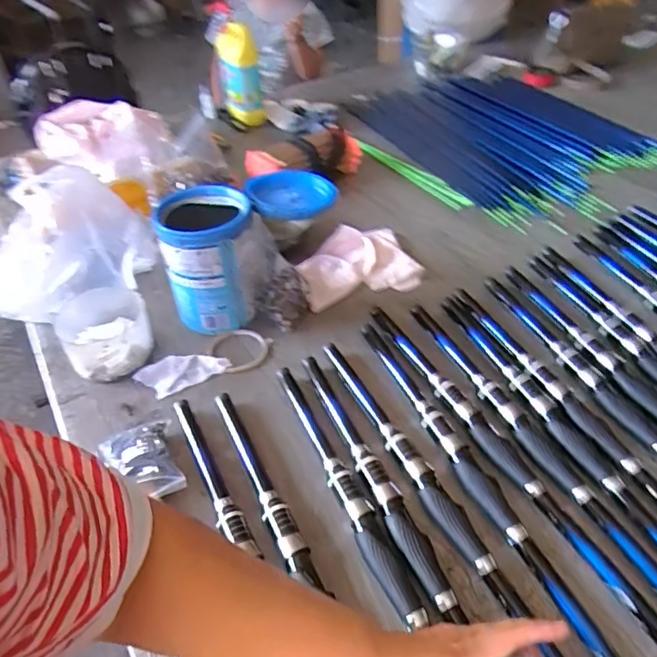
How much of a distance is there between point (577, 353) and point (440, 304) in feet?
0.647

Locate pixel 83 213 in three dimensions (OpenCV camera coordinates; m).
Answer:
(-0.369, -0.173, 0.804)

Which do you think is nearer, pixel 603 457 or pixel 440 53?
pixel 603 457

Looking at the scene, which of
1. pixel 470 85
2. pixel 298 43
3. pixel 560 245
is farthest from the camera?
pixel 298 43

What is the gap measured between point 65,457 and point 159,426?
31.2 centimetres

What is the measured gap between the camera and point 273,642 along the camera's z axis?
0.375 m

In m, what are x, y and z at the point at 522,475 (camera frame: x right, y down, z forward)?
(0.209, 0.159, 0.577)

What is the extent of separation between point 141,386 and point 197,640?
0.402 metres

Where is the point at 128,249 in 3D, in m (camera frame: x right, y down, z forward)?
(-0.313, -0.124, 0.838)

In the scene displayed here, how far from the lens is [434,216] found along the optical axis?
1.032 m

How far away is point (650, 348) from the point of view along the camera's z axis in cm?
69.6

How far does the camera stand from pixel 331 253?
35.93 inches

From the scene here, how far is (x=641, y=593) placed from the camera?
1.608 ft

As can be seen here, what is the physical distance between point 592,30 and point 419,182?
36.58 inches

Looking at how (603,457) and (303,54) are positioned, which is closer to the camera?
(603,457)

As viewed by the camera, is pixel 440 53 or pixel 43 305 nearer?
pixel 43 305

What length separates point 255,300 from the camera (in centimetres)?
77.3

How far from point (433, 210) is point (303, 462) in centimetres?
62.2

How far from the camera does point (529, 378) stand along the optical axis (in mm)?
670

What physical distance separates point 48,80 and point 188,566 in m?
1.028

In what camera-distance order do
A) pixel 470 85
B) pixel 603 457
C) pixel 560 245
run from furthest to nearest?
pixel 470 85
pixel 560 245
pixel 603 457

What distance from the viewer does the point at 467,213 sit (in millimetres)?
1027

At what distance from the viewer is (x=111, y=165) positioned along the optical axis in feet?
3.203
